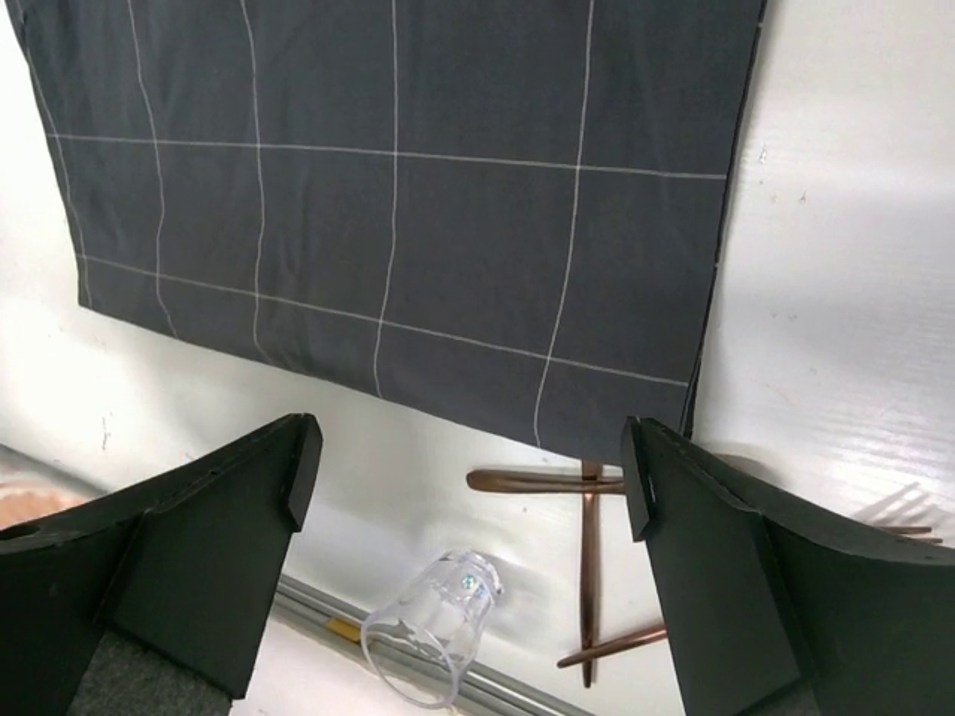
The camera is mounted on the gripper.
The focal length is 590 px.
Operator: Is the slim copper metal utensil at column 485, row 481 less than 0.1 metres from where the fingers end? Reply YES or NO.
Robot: NO
